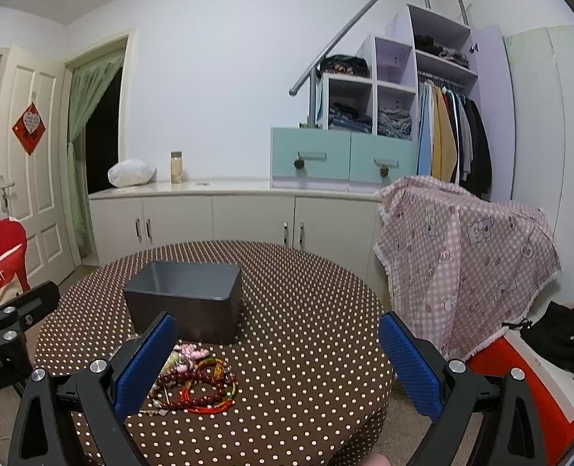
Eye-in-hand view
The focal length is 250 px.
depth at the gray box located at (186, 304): 256 mm.
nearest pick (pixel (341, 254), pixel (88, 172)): Pixel (341, 254).
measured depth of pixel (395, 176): 1130 mm.
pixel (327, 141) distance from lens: 1101 mm.
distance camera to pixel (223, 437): 155 mm.
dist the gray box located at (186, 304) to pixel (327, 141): 1027 mm.
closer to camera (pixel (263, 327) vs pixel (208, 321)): Pixel (208, 321).
